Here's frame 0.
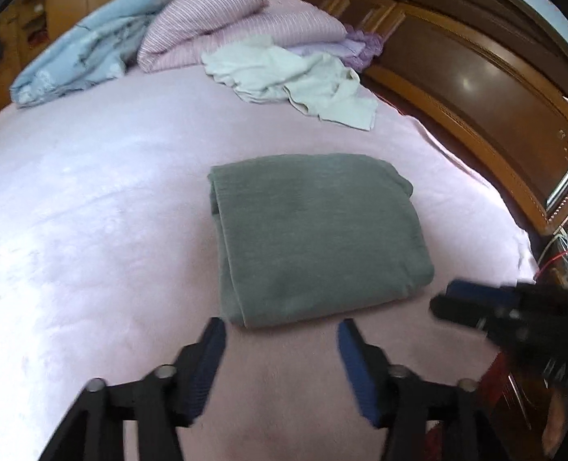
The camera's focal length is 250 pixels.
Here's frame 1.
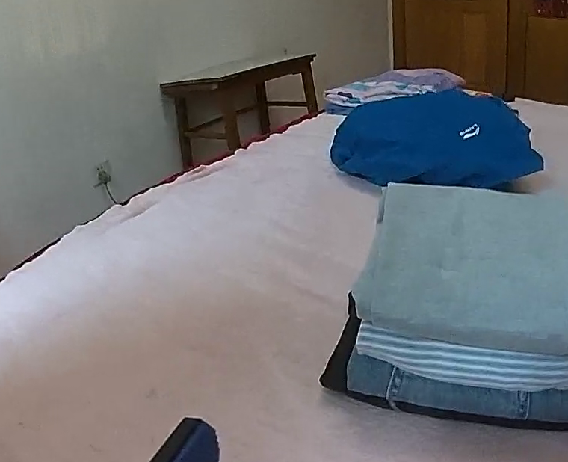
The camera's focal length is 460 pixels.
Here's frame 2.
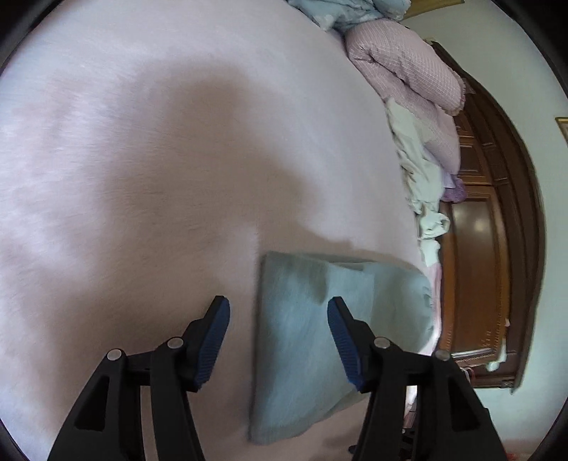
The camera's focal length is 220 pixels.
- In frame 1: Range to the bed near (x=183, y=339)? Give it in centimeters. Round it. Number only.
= 48
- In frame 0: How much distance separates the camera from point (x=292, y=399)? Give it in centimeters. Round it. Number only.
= 15
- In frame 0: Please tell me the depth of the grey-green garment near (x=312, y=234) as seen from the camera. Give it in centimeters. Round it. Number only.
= 18
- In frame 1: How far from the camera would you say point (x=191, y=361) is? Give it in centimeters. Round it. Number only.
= 45
